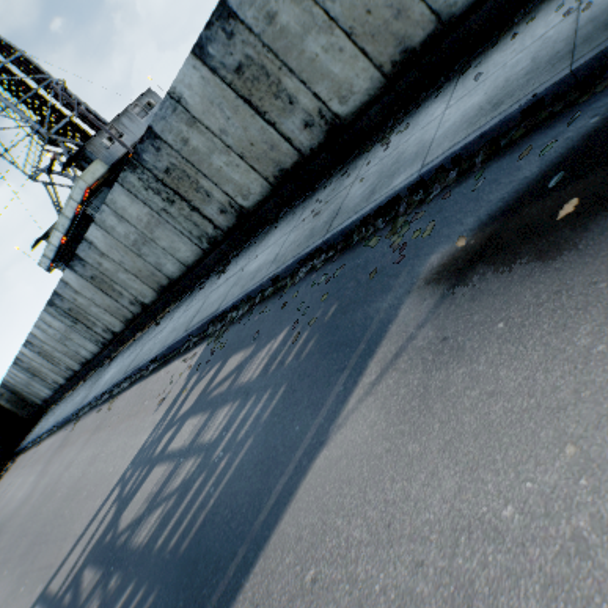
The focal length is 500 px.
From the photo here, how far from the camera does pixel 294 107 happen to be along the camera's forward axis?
9343 millimetres

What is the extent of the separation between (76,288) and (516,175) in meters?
17.7

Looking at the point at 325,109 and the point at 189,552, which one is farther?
the point at 325,109

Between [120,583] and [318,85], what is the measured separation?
26.1 feet

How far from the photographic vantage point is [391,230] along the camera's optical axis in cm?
595

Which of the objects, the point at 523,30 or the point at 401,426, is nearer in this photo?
the point at 401,426

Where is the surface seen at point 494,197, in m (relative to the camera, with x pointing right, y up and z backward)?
(1.71, 0.96, -4.46)

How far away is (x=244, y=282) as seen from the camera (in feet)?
32.6

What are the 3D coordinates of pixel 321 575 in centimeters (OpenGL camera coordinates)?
(11, -166, -309)

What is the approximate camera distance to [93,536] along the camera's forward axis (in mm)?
7504

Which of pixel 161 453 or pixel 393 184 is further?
pixel 161 453

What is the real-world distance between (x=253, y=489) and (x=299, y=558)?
1.21 metres

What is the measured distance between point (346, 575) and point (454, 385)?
4.30 feet

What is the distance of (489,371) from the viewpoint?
10.0ft

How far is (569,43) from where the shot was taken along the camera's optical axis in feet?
15.8

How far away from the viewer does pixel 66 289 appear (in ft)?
62.9

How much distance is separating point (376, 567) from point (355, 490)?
61 cm

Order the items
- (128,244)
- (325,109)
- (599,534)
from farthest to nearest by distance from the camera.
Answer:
(128,244)
(325,109)
(599,534)

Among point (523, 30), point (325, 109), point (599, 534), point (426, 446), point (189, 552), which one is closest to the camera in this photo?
point (599, 534)

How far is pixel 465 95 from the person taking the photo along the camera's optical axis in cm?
640

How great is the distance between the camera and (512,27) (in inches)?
264

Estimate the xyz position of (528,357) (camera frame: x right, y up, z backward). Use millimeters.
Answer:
(1303, -311, -2876)

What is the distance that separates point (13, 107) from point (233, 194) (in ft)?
89.6
